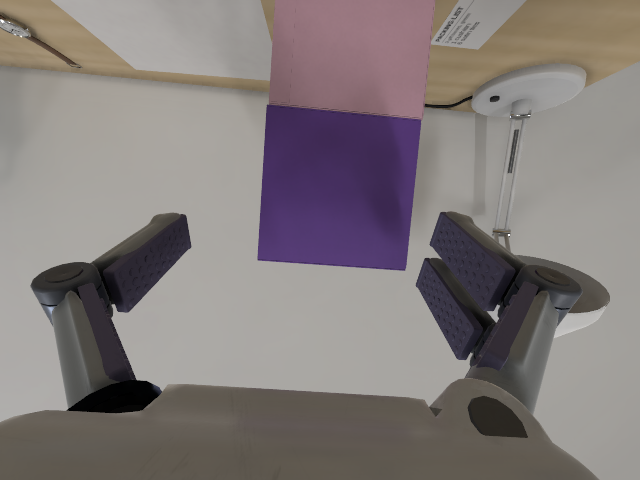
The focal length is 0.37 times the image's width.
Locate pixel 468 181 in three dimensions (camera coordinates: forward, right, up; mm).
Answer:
(614, 355, 140)

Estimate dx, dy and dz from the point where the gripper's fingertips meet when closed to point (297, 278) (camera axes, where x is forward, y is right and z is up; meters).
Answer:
(0.486, -0.049, -0.092)

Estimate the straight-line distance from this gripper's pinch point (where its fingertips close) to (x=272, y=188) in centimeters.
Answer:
5.6

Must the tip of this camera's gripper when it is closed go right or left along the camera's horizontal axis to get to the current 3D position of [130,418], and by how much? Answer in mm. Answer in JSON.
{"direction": "left", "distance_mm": 20}

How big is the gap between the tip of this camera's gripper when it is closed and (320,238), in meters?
0.040

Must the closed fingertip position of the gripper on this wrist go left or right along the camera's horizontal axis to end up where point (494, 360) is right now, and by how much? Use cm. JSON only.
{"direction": "right", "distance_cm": 4.0}

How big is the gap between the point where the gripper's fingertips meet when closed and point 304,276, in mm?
495

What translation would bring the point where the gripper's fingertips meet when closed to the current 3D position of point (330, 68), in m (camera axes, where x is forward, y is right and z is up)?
(0.032, 0.012, 0.109)

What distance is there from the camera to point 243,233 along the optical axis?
0.603m

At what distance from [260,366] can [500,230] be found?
631 millimetres

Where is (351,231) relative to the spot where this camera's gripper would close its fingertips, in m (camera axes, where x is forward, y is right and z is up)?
(0.040, 0.026, 0.006)

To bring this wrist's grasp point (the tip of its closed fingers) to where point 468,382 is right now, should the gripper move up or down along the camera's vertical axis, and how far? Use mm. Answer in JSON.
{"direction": "down", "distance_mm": 24}

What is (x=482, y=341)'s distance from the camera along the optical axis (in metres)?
0.095

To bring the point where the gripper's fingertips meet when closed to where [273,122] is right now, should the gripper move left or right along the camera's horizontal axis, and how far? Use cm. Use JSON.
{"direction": "left", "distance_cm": 2.5}

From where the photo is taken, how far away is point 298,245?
0.557ft

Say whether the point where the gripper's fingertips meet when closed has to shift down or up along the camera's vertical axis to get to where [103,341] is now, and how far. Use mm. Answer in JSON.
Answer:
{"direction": "down", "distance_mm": 23}

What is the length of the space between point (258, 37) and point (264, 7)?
6.3cm

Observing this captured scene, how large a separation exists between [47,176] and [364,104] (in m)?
0.764

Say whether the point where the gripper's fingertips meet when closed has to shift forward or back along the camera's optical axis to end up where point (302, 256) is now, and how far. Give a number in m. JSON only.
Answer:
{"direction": "forward", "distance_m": 0.040}

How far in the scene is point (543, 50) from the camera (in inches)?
15.08
